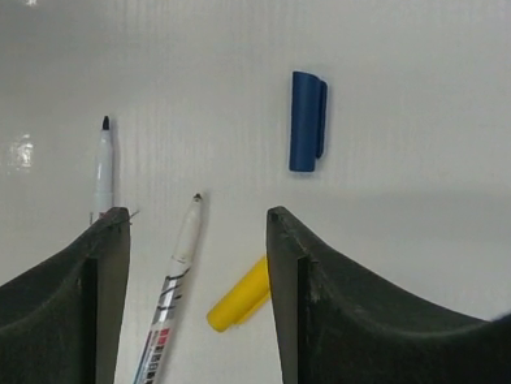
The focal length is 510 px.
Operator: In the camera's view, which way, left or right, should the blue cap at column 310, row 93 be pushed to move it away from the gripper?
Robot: Right
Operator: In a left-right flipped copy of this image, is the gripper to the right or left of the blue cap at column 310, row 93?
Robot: Right
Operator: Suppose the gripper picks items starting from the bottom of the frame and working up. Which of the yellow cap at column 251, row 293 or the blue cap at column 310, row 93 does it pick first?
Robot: The yellow cap
